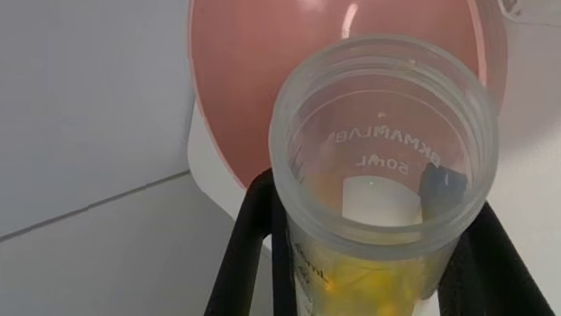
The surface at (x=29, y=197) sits 348 millimetres from the camera.
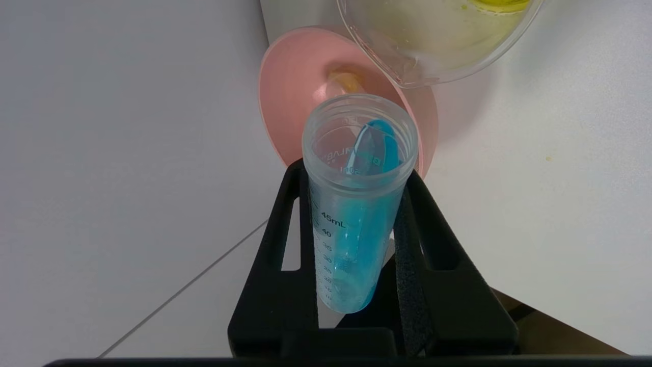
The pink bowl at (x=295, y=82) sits 275 millimetres from the camera.
